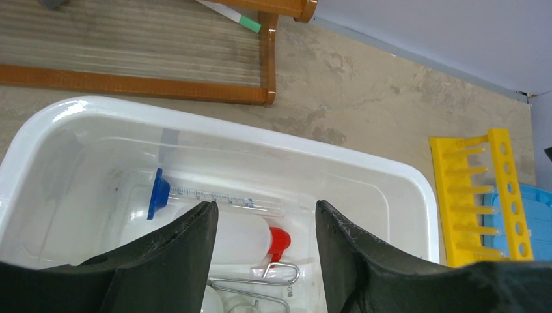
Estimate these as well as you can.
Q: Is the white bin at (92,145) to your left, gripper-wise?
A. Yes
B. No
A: A. Yes
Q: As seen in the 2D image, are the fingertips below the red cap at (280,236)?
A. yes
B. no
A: B. no
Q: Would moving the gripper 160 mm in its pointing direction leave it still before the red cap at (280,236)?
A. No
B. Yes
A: A. No
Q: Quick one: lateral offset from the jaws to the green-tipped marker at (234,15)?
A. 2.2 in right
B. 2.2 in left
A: B. 2.2 in left
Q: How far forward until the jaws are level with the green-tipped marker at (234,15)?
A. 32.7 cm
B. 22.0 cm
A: A. 32.7 cm
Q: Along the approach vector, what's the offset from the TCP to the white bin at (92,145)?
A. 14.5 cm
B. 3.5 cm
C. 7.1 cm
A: C. 7.1 cm
